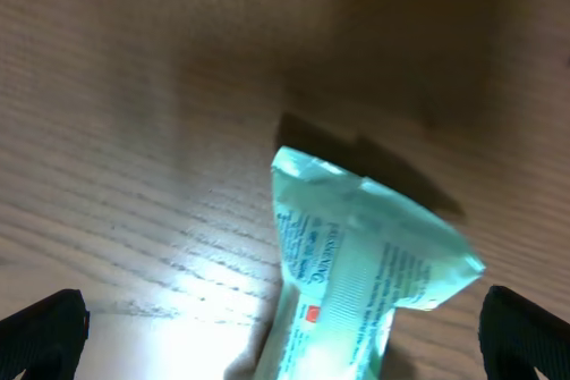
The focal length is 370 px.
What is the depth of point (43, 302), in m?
0.082
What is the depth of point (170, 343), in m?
0.164
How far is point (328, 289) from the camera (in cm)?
11.6
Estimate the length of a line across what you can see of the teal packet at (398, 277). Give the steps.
Physical size ≈ 6.5 cm
Edges: (281, 267), (468, 283)
Apparent size = √((468 − 281)² + (283 − 267)²) = 188 px
